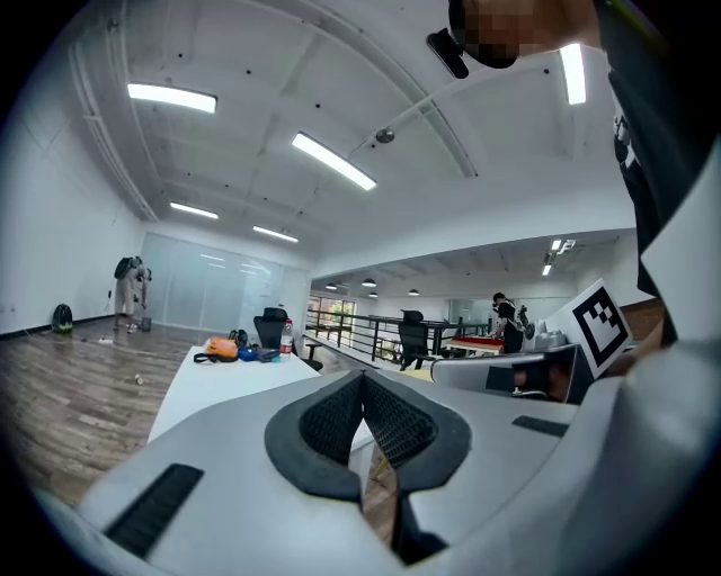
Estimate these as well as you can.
From where this photo was taken, how far away is the table located at column 214, row 383 in m? Tell me briefly.
=> It's about 0.45 m away.
Are the camera and the spot at column 509, row 277 separated by more than 3.7 m? True or false?
=> true
What's the distance to the spot at column 409, row 174 from the camera position in m? Tell me briefly.
=> Roughly 2.79 m.
camera to the spot at column 509, row 210 distance pls
Give it in m. Tell me briefly.
=> It's roughly 1.85 m from the lens.
When you look at this picture and think about how far things are from the camera, which would you say is nearer, the spot at column 272, row 304 or the spot at column 432, row 276? Tell me briefly.
=> The spot at column 272, row 304 is closer.
Work out how far the spot at column 349, row 261 is from the camera's viewpoint. Give it in m. Tell me briefly.
=> Roughly 4.36 m.
Report the point-to-point distance between the table located at column 214, row 383 and the spot at column 509, row 210. Give it in m. Tell me briefly.
=> Roughly 3.32 m.
I'd like the distance from the camera to the spot at column 258, row 273. Give it in m. Tell me briefly.
=> It's about 4.75 m away.
